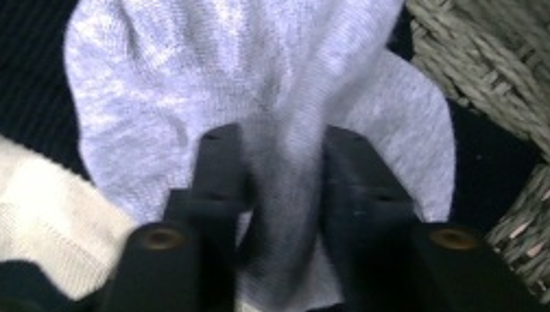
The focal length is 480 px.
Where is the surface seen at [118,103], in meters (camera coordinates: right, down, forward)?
(-0.033, -0.011, 0.097)

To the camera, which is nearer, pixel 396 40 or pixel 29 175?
pixel 396 40

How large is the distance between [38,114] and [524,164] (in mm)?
135

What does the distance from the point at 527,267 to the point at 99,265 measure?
0.371 ft

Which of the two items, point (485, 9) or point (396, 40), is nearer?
point (396, 40)

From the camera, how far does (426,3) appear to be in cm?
13.7

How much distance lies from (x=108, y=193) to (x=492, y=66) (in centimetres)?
11.3

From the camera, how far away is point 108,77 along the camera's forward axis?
9.8 cm

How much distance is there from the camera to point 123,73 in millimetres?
92

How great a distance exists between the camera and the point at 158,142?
0.096m

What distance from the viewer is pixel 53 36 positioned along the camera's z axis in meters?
0.119

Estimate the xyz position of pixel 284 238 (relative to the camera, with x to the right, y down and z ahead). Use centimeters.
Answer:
(0.2, 1.6, 9.1)

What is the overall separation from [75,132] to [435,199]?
0.090 m

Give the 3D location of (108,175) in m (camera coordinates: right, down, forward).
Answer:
(-0.036, 0.004, 0.099)

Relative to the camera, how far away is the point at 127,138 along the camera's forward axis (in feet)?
0.318

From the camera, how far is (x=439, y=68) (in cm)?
14.3

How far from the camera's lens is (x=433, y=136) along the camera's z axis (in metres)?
0.105

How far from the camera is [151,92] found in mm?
93

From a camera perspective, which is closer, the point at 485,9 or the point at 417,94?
the point at 417,94

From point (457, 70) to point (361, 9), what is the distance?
6.3cm

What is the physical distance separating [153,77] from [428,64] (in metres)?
0.086
